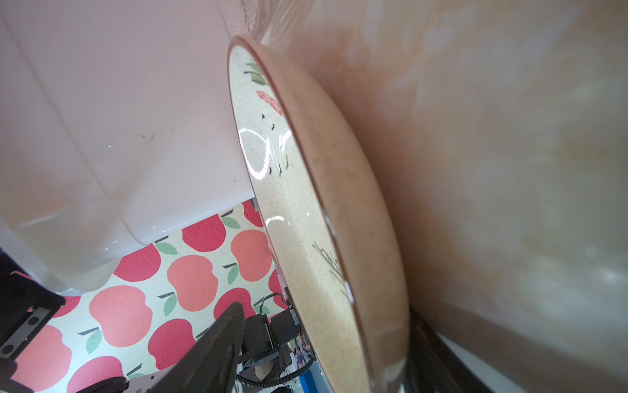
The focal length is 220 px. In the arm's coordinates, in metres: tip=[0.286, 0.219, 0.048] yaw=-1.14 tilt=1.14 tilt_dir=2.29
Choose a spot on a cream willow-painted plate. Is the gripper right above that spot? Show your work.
Cream willow-painted plate: pixel (312, 179)
Spot straight below the gripper: (379, 276)
Offset right in the picture ≈ -0.003 m
Offset up in the picture ≈ 0.066 m
Picture right, in the arm's axes = (cos(yaw), sin(yaw)) = (cos(-1.14), sin(-1.14)) = (0.418, -0.909)
Picture up, in the arm's axes = (-sin(yaw), cos(yaw)) = (0.909, 0.418)
Move = offset right × picture right + offset up × picture up = -0.003 × (0.418, -0.909) + 0.066 × (0.909, 0.418) = (0.059, 0.030) m
New position = tip + move = (0.286, 0.219) + (0.059, 0.030) = (0.345, 0.249) m
Distance to move = √(0.059² + 0.030²) = 0.066 m
Lined up (within 0.02 m)? 0.066 ≥ 0.02, so no
